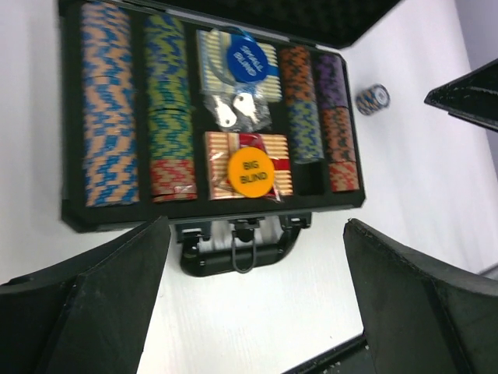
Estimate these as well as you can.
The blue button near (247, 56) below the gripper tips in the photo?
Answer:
No.
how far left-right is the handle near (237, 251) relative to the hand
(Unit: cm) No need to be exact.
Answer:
That's 2 cm left.
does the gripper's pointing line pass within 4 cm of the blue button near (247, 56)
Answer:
Yes.
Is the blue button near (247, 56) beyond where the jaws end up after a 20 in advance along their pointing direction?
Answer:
No.
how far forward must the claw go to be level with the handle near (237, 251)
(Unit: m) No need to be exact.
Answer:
Still 0.08 m.
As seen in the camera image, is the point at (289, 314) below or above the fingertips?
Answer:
In the camera image, the point at (289, 314) is below the fingertips.
